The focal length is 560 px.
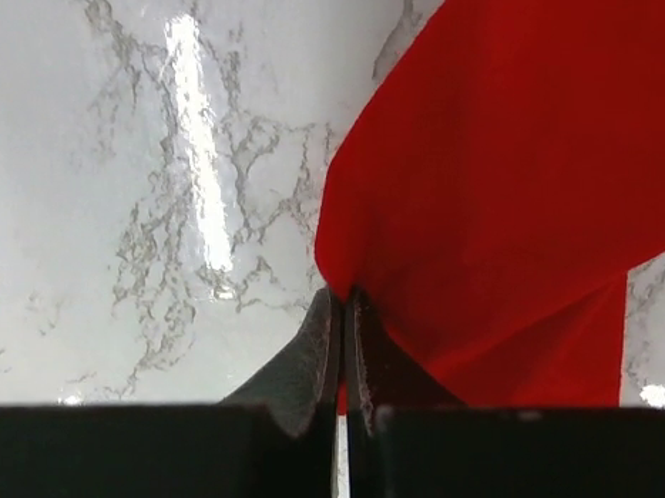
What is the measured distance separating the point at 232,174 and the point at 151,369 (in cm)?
6.7

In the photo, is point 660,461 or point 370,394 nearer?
point 660,461

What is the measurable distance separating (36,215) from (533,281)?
13.1cm

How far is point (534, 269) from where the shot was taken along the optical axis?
0.135 metres

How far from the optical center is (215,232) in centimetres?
14.8

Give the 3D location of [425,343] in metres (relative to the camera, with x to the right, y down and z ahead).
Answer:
(0.024, 0.025, 0.145)

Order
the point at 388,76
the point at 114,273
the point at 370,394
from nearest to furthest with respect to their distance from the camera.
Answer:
1. the point at 370,394
2. the point at 388,76
3. the point at 114,273

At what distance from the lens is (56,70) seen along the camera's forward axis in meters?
0.134

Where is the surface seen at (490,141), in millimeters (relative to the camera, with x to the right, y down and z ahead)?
(37, -25, 127)

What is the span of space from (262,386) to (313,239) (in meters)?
0.065

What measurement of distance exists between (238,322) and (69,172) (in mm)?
60

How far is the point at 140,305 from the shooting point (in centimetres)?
16.0

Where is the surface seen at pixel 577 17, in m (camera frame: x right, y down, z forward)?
(0.053, -0.050, 0.116)

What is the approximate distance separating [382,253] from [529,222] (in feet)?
0.119

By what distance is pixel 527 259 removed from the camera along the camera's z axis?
135mm

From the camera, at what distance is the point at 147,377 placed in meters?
0.170

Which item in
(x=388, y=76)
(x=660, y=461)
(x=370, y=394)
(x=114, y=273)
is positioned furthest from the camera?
(x=114, y=273)

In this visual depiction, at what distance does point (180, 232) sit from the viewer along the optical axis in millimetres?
149

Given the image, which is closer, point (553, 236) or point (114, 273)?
point (553, 236)

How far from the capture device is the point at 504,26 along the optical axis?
0.385ft

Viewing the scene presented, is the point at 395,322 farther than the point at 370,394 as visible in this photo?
Yes

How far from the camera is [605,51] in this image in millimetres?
118

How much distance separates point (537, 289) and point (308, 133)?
0.225 feet
